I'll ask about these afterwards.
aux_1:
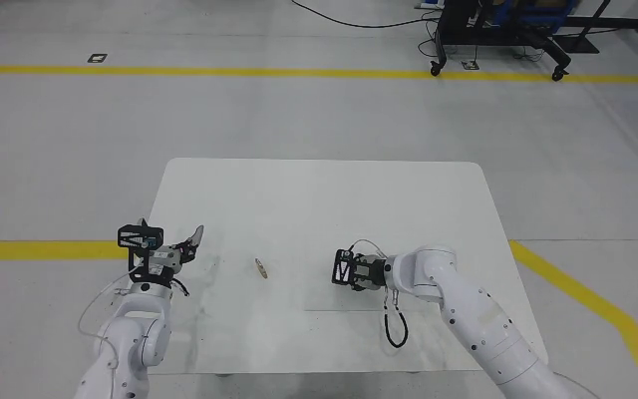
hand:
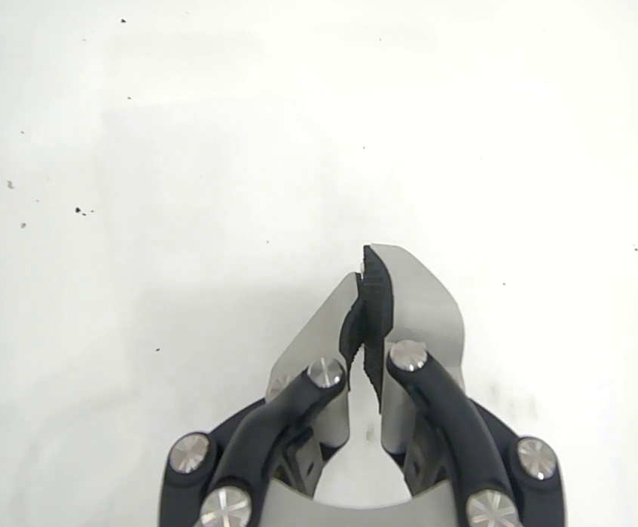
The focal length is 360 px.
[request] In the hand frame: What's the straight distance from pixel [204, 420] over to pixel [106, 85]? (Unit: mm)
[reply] about 144 mm
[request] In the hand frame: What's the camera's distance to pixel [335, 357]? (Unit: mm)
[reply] about 89 mm
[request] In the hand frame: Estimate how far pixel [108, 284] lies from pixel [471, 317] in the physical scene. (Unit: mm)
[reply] about 149 mm
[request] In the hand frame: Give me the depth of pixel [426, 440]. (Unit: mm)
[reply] about 76 mm
